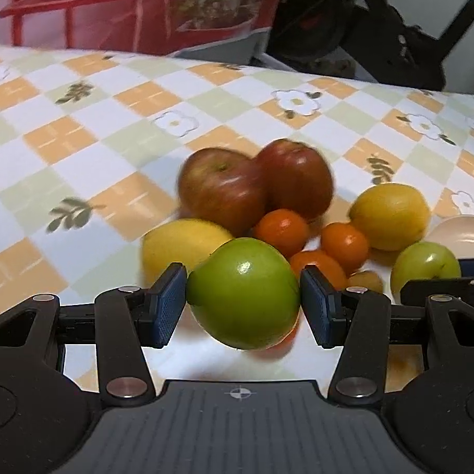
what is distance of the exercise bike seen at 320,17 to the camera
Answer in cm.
133.1 centimeters.
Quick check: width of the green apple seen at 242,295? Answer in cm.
The green apple seen at 242,295: about 4.1 centimeters.
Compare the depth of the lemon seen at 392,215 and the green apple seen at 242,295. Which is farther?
The lemon, it's more distant.
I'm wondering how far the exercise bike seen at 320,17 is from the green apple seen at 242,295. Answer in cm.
~138.8 centimeters
